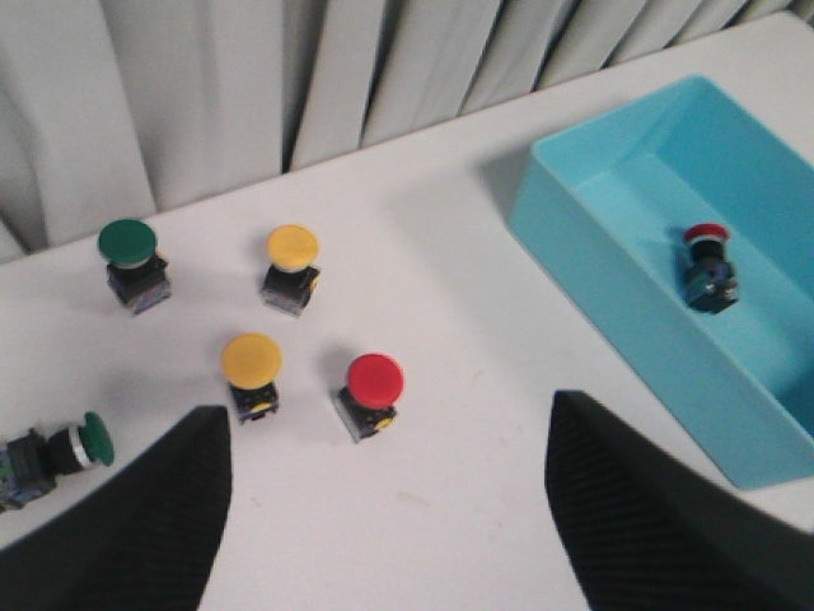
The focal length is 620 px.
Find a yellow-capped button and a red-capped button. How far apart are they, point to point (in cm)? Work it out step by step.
Yellow-capped button: pixel (252, 357), depth ~ 40.5 cm
Red-capped button: pixel (374, 374), depth ~ 41.4 cm
Gap in the image plane ~ 8.0 cm
Depth gap = 41.4 - 40.5 = 0.9 cm
Total distance = sqrt(gap in the image plane**2 + depth gap**2) = sqrt(8.0**2 + 0.9**2) = 8.1 cm
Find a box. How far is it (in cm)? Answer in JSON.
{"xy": [614, 187], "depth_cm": 65.0}
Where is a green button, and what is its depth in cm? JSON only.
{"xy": [129, 242], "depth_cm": 43.6}
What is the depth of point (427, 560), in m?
0.432
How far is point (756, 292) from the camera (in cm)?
61.3
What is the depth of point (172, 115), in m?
0.465
